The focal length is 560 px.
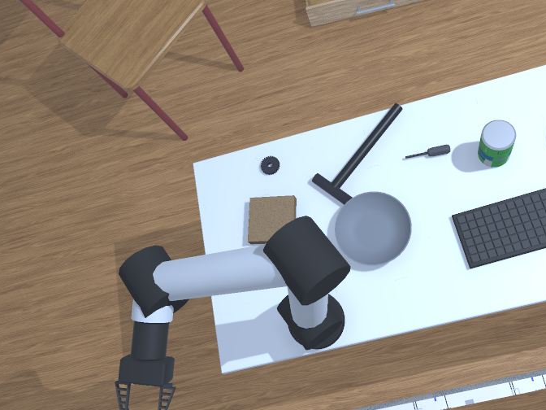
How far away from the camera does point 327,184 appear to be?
1.372m

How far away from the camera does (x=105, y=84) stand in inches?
101.34

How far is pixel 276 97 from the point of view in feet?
7.616

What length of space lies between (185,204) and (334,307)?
1.148 meters

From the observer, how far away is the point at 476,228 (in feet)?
4.109

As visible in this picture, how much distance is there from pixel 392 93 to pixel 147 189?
106.9 cm

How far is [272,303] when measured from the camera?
1345 mm

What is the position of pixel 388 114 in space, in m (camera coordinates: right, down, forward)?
(0.289, -0.227, 1.387)

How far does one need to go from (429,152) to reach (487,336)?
0.823m

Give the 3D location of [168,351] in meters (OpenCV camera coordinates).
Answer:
(-0.386, 0.541, 2.110)

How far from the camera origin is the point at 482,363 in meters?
1.808

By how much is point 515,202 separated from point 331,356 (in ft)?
3.105

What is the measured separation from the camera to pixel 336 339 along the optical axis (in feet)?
4.146

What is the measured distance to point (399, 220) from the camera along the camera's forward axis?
4.302 ft

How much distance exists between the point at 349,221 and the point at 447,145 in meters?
0.298

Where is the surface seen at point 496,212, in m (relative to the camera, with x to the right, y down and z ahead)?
(0.509, 0.018, 1.252)

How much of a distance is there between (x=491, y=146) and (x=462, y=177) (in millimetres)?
128

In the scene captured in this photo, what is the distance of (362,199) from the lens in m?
1.339
